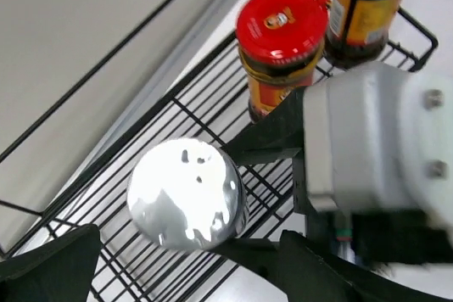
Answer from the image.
1. Could you tell me the width of the silver lid?
2.3 in
2. Compute the depth of the silver lid in camera coordinates.
6.3 in
